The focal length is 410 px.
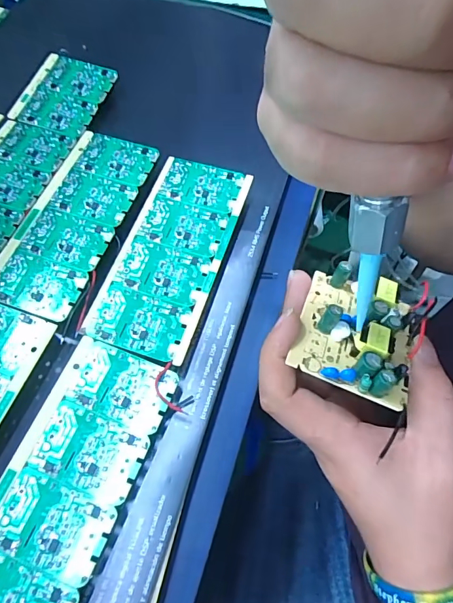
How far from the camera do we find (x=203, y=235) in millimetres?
252

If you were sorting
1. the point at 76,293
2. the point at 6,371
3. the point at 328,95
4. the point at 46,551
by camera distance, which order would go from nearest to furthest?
1. the point at 328,95
2. the point at 46,551
3. the point at 6,371
4. the point at 76,293

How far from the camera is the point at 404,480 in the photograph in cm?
18.4

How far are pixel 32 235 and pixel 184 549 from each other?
0.201 meters

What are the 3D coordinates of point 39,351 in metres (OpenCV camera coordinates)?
(-0.101, 0.027, 0.217)

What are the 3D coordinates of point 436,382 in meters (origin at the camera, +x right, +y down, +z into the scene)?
(0.101, 0.039, 0.197)

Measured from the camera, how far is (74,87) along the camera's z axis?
1.007 ft

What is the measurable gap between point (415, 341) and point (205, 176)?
164 millimetres

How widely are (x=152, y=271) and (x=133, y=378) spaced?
65 millimetres

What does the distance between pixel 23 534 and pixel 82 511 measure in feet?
0.087

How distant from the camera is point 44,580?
173 mm

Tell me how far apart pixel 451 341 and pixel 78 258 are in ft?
0.804

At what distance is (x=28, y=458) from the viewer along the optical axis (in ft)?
0.635

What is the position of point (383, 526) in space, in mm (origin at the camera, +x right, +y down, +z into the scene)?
(72, 103, 187)

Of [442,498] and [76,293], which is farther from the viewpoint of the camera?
[76,293]

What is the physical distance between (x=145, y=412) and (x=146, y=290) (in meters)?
0.070

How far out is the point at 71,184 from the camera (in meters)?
0.268

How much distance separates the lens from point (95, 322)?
8.90 inches

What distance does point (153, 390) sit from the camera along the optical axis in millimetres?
211

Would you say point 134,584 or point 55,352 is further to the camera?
point 55,352

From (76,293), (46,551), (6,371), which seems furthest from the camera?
(76,293)

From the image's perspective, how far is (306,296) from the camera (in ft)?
0.733

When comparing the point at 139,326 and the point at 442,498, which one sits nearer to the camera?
the point at 442,498
